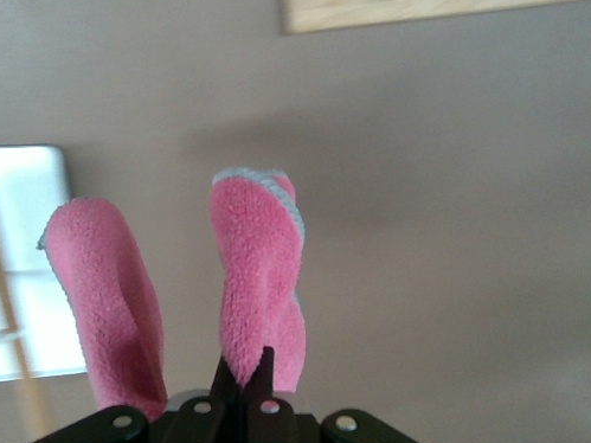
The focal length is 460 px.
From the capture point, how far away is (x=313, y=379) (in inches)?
21.78

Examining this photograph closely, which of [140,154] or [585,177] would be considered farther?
[585,177]

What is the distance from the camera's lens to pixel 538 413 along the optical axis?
0.676 m

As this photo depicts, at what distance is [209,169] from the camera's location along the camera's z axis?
16.69 inches

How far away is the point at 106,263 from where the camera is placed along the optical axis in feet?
0.490

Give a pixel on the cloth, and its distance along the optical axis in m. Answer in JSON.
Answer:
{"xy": [256, 270], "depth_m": 0.157}

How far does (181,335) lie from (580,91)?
0.491m

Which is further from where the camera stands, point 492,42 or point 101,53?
point 492,42

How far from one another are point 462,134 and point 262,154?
0.677 ft

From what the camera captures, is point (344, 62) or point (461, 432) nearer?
point (344, 62)

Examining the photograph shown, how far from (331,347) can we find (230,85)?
0.317 m

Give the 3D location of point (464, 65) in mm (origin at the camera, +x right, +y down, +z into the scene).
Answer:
(162, -150, 444)

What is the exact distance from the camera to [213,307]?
0.482 m

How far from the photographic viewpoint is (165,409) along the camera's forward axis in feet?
0.446

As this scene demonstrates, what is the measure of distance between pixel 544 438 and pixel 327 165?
569 millimetres

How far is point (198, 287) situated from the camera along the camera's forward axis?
0.469 meters

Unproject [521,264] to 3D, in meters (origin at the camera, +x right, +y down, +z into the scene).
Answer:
(0.269, 0.051, 0.558)

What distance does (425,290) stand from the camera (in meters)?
0.539
